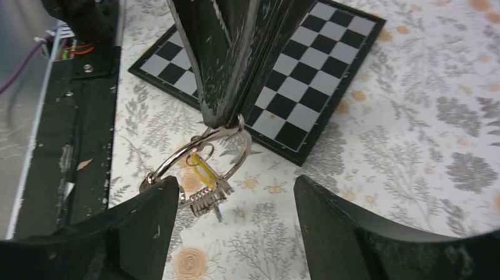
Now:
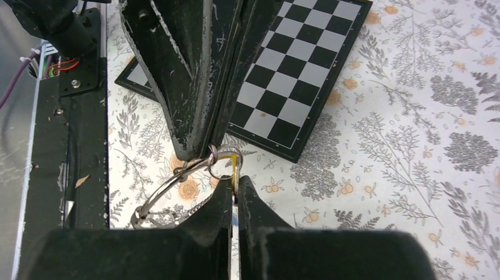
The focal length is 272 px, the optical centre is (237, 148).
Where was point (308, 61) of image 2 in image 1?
[320, 70]
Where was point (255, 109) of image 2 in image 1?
[265, 110]
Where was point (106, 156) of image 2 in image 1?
[111, 142]
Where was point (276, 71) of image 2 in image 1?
[288, 76]
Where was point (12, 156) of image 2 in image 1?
[16, 133]
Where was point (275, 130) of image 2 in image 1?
[282, 132]
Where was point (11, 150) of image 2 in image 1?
[16, 127]
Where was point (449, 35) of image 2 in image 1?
[457, 60]
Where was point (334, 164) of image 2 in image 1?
[337, 171]
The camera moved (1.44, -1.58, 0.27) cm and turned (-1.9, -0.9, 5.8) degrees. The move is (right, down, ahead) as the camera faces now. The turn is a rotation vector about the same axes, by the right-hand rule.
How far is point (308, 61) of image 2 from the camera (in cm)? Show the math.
Match in image 1: (320, 70)
Lens distortion: small
Corrected for the turn = (320, 70) rotated by (1.9, 0.9, -5.8) degrees = (317, 51)
Disparity in y = 51 - 61 = -10 px
Pixels from centre = 51 - 148 = -97 px
Depth = (focal length × move down - pixels from centre × move ahead) / disparity = (272 × (-1.58) - (-97) × 0.27) / (-10) = (-429.76 - (-26.19)) / (-10) = -403.57 / (-10) = 40.4 cm
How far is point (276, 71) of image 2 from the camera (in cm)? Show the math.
Match in image 1: (288, 76)
Lens distortion: small
Corrected for the turn = (288, 76) rotated by (1.9, 0.9, -5.8) degrees = (285, 61)
Disparity in y = 61 - 71 = -10 px
Pixels from centre = 61 - 148 = -87 px
Depth = (focal length × move down - pixels from centre × move ahead) / disparity = (272 × (-1.58) - (-87) × 0.27) / (-10) = (-429.76 - (-23.49)) / (-10) = -406.27 / (-10) = 40.6 cm
